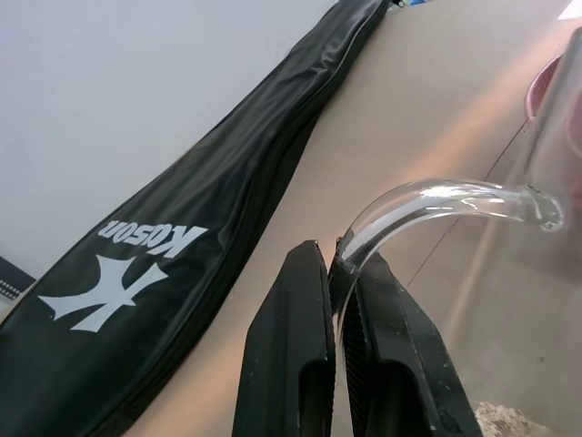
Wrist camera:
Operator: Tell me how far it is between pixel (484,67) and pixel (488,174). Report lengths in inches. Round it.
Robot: 5
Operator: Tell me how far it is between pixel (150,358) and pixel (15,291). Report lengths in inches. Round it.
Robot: 19
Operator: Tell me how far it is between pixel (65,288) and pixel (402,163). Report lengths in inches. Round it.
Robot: 12
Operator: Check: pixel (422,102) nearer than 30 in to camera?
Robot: yes
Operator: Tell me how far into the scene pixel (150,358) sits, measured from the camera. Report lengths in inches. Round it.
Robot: 9
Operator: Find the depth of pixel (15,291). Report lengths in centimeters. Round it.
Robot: 55
